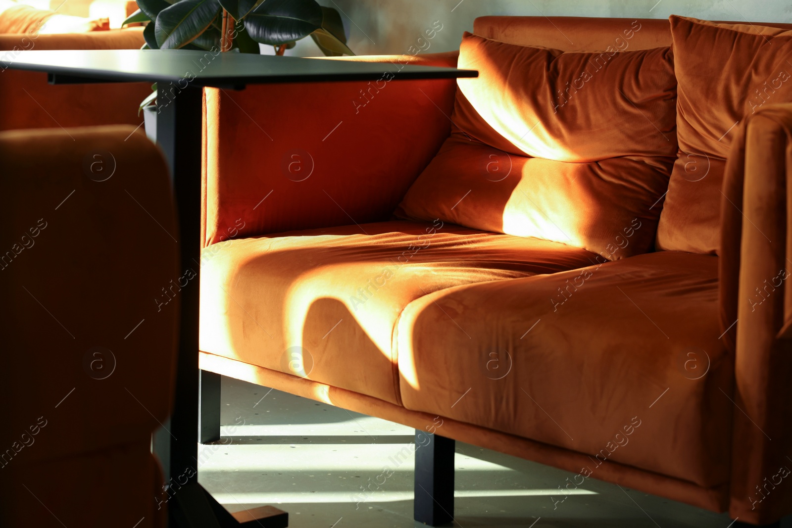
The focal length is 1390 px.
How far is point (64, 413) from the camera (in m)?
1.554
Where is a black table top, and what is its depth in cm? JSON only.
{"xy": [210, 66], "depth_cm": 185.7}
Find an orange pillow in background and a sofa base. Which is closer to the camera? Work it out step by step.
Orange pillow in background: at (562, 142), depth ≈ 268.4 cm
Sofa base: at (472, 435), depth ≈ 220.0 cm
Depths: 220.0 < 268.4
Closer: sofa base
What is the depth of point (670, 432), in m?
1.977
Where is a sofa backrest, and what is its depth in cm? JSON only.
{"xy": [576, 32], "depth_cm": 285.7}
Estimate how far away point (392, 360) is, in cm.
225.3
